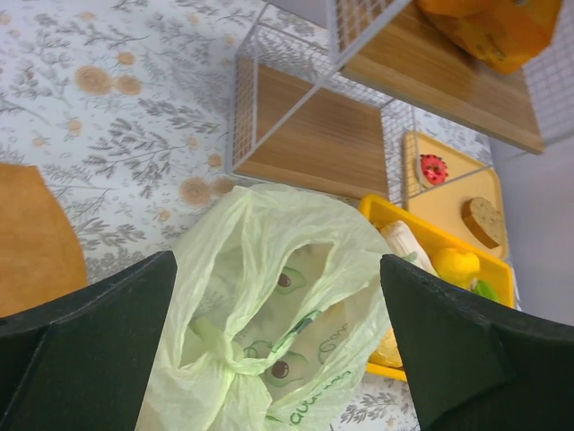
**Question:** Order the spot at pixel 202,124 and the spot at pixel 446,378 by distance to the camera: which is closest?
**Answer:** spot at pixel 446,378

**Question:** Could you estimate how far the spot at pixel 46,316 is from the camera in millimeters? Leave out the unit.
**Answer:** 80

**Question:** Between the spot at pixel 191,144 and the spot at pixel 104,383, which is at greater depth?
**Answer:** spot at pixel 191,144

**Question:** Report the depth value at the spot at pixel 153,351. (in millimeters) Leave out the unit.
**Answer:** 127

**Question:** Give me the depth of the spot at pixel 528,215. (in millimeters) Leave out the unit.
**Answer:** 806

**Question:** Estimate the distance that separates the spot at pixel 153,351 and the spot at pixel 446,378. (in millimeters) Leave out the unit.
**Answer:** 96

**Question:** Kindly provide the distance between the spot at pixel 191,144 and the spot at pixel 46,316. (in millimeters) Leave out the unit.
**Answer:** 414

